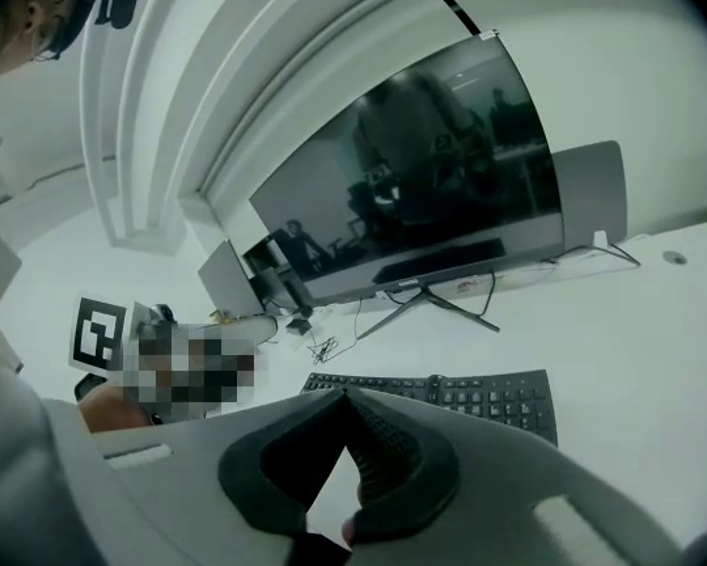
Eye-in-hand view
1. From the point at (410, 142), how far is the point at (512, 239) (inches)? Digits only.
9.4
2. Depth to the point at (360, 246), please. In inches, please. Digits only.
17.1
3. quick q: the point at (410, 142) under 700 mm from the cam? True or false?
True
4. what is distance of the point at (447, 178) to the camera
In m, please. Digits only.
0.290
